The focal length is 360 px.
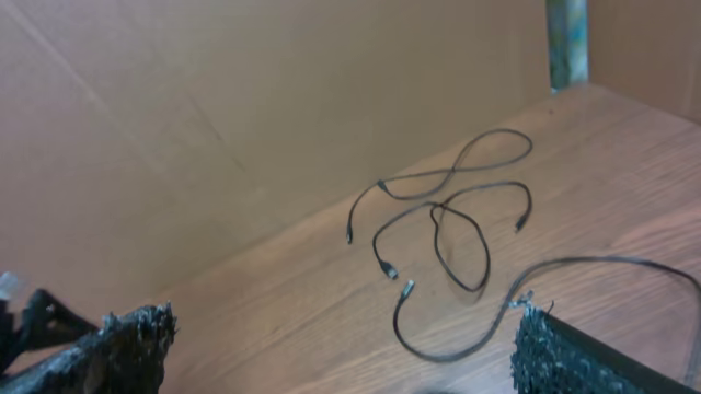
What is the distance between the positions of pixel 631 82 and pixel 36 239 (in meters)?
1.209

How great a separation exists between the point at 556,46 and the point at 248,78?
630mm

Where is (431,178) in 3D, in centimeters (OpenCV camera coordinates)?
(17.3, -3.4, 73.8)

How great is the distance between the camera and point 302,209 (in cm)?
81.8

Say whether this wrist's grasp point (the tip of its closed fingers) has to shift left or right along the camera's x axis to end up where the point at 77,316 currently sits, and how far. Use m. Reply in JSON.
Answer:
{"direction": "left", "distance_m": 0.300}

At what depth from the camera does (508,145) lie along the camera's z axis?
712 mm

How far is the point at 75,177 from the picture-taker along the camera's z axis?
677mm

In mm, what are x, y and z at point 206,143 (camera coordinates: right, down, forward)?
(-274, -100, 691)

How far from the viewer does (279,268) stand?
0.738m

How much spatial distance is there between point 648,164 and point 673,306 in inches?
9.72

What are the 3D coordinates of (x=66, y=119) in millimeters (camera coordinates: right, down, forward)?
(-494, -133, 619)

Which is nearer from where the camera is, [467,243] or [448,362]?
[448,362]

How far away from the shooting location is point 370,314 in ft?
1.851

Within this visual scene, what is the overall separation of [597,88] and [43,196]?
3.703 ft

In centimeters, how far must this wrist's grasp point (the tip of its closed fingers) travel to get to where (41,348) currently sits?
39.4

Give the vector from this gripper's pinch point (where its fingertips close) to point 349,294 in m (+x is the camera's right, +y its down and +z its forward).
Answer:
(0.005, 0.136, 0.515)

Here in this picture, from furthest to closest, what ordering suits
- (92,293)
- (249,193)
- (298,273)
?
1. (92,293)
2. (249,193)
3. (298,273)

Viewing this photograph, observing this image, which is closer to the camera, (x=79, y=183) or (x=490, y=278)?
(x=490, y=278)

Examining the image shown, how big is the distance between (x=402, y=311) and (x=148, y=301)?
652 mm

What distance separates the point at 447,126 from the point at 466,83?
0.311 ft

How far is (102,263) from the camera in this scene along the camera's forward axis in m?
0.793

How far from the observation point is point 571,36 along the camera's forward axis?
733mm

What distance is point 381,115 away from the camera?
2.387 feet

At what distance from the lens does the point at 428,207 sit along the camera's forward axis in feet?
2.241

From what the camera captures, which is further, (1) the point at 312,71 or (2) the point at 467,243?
(1) the point at 312,71

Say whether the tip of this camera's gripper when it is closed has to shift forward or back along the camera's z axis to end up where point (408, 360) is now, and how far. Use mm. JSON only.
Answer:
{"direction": "forward", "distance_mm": 393}

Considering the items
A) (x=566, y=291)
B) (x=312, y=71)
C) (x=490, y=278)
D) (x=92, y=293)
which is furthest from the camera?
(x=92, y=293)
